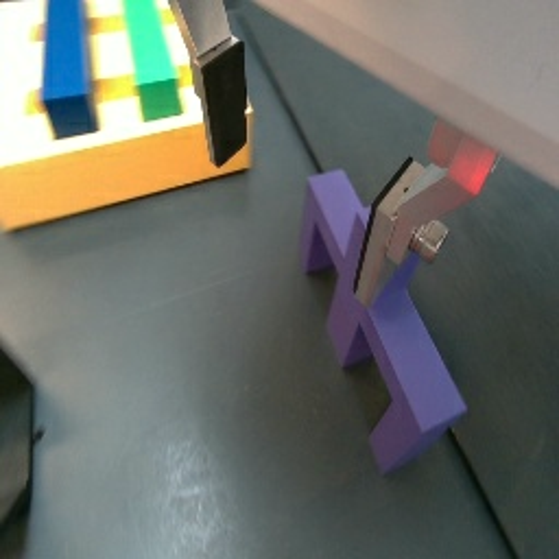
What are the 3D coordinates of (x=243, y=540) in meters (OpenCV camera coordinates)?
(-0.018, 0.120, 0.207)

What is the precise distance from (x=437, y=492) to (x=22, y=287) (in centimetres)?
33.7

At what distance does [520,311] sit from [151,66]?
1.047 feet

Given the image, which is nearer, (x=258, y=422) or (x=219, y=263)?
(x=258, y=422)

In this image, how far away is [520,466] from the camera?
0.21 metres

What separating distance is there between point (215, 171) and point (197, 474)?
217 millimetres

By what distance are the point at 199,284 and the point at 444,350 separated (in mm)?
197

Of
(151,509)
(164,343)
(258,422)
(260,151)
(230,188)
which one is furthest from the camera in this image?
(260,151)

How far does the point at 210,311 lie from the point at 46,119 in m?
0.18

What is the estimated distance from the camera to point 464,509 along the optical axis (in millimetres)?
225

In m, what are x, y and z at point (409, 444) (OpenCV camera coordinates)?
(0.077, 0.070, 0.192)

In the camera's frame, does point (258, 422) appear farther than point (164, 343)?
No

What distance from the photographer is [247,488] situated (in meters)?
0.22

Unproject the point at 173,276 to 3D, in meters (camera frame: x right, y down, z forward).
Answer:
(-0.086, -0.002, 0.294)

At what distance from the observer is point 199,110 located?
0.31 metres

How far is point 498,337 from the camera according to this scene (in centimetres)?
23.2

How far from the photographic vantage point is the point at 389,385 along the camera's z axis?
202mm

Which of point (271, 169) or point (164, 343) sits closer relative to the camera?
point (164, 343)

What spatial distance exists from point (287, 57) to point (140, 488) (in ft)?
1.27

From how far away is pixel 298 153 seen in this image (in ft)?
1.26

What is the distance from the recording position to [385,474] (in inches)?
9.10

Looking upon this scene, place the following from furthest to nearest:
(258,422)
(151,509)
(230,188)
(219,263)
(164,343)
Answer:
1. (230,188)
2. (219,263)
3. (164,343)
4. (258,422)
5. (151,509)

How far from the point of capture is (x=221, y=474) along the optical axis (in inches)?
8.80
